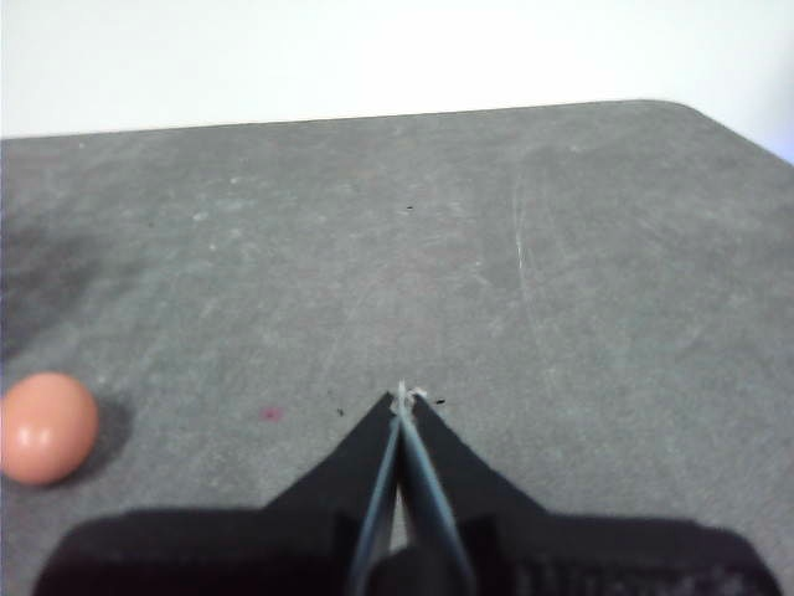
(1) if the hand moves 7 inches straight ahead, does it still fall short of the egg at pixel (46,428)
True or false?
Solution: False
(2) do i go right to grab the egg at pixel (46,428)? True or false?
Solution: False
